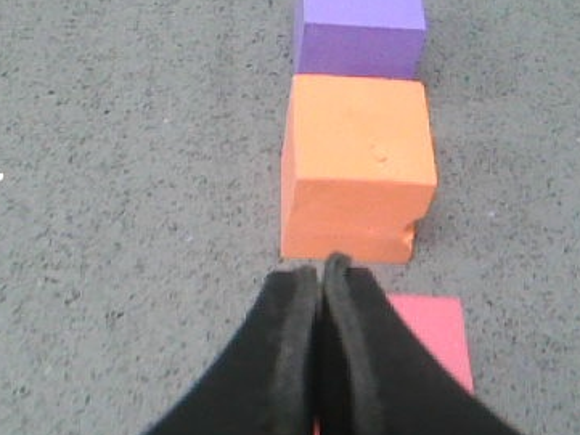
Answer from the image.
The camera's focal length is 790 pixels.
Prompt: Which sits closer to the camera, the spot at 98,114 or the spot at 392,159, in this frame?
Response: The spot at 392,159.

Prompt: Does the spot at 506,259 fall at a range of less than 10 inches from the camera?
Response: No.

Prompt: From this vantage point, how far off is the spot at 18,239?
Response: About 14 inches.

